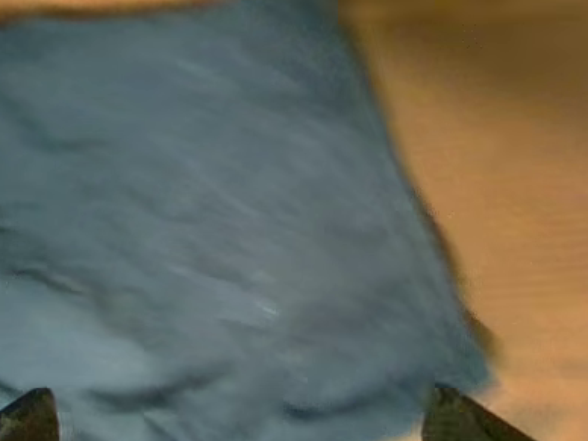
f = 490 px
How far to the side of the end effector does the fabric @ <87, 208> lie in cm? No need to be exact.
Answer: 8 centimetres to the left
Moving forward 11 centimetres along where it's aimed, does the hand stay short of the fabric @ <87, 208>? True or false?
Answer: true
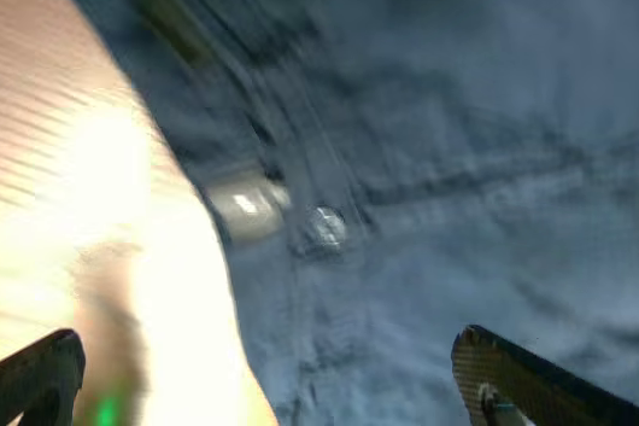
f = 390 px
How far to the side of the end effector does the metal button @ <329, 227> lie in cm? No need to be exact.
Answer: 4 centimetres to the right
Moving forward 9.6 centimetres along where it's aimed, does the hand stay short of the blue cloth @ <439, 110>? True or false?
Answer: true
